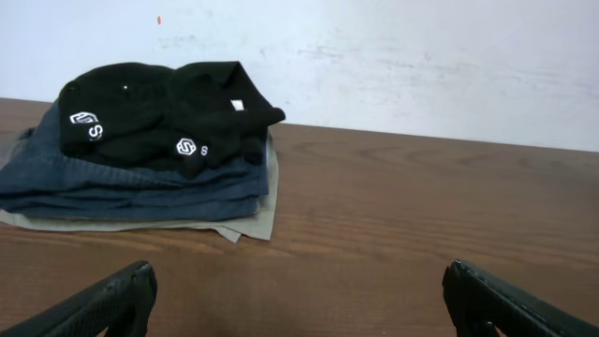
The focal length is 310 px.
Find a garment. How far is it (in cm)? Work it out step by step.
Position in the image: (151, 116)
Opposite edges: (61, 122), (283, 119)
Size in pixels = sqrt((283 - 61)^2 + (122 - 119)^2) = 222 px
Actual size ≈ 23.4 cm
Distance from the camera = focal length * actual size / size in pixels = 310 * 23.4 / 222 = 32.7 cm
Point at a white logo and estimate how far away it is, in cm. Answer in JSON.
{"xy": [84, 117], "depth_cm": 29.1}
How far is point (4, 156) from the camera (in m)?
0.371
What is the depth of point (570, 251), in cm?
38.3
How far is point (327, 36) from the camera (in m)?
0.533
